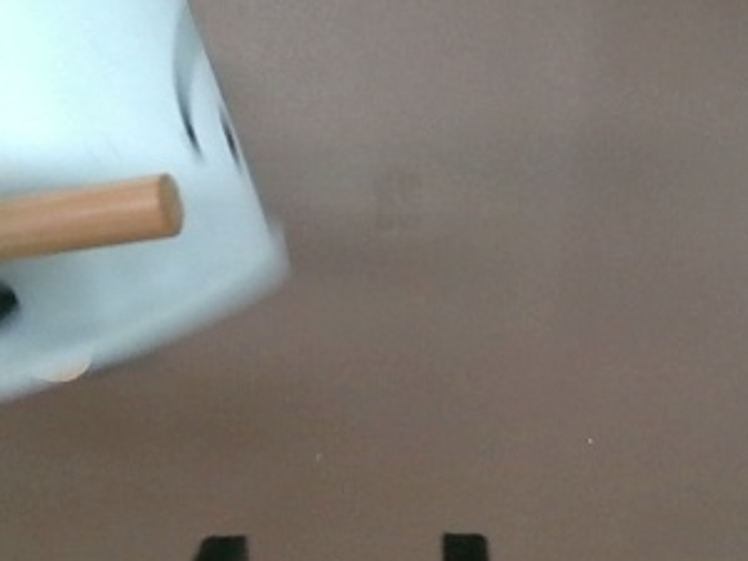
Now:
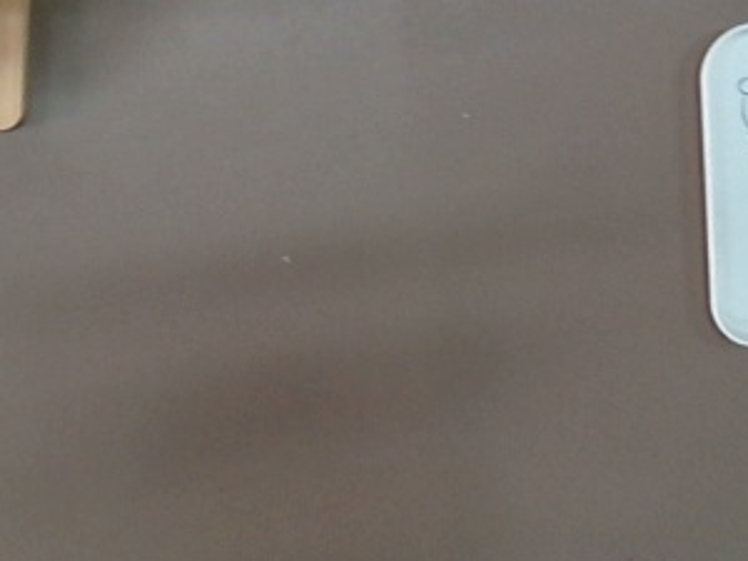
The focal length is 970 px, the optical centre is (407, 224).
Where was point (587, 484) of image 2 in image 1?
out of view
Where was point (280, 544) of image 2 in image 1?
out of view
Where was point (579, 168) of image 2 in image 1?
[692, 513]
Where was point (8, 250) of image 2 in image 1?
[24, 523]
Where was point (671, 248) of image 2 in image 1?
out of view
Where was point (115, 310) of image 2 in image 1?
out of view
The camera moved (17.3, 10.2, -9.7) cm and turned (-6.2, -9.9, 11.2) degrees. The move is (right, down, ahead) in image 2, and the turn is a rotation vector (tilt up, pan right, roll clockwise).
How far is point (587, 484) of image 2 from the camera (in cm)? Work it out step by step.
In image 1: out of view, so can't triangulate
Estimated depth ~ 67.4 cm
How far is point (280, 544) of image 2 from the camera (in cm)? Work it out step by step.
In image 1: out of view, so can't triangulate
Estimated depth ~ 65.5 cm
